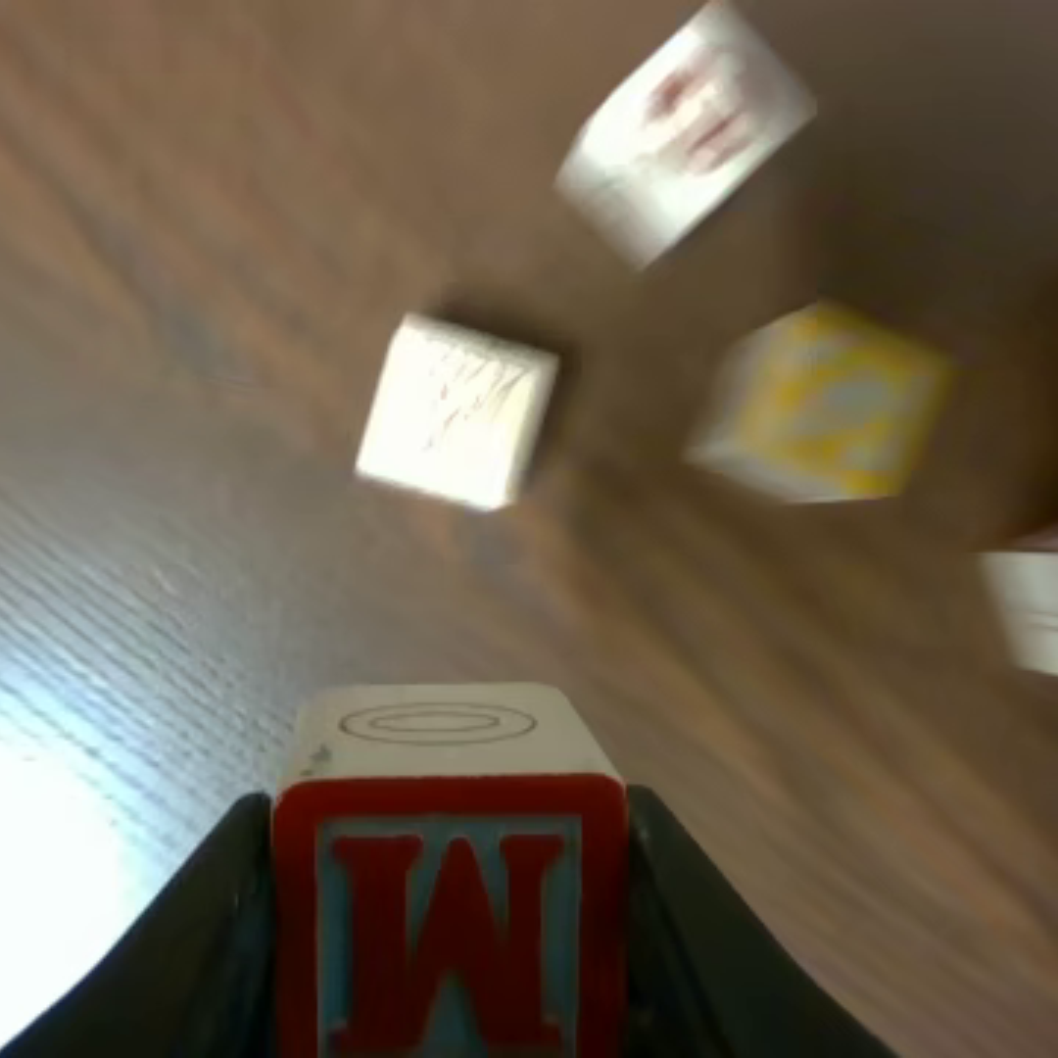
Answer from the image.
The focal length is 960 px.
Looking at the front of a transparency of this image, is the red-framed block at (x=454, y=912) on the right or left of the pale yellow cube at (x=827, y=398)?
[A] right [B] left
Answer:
[B]
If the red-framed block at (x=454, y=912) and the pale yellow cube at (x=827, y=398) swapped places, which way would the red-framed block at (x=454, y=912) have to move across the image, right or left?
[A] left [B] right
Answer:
[B]
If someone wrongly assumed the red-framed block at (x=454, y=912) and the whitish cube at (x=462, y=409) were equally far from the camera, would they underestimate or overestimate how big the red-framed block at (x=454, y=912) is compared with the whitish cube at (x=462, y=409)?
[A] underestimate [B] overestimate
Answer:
[B]
